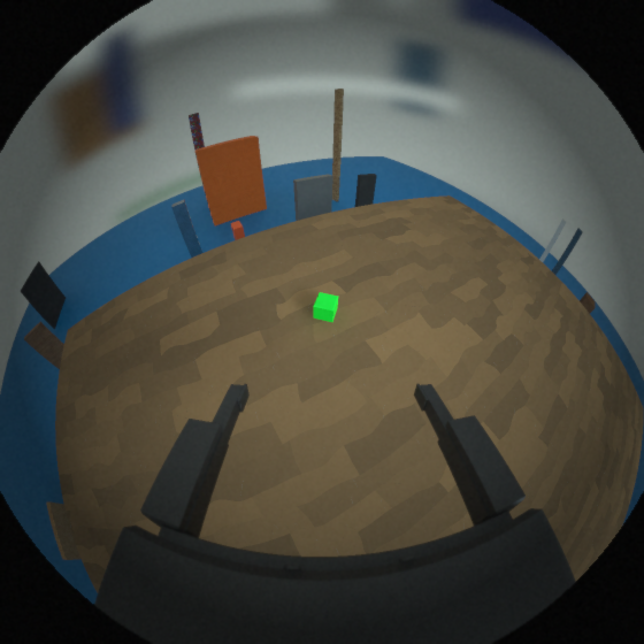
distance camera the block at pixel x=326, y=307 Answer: 28.2 cm.
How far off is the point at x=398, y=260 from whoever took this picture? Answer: 38.8 cm.
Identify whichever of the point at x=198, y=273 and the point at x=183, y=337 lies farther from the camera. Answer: The point at x=198, y=273.
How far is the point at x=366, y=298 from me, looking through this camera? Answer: 32.9 cm.
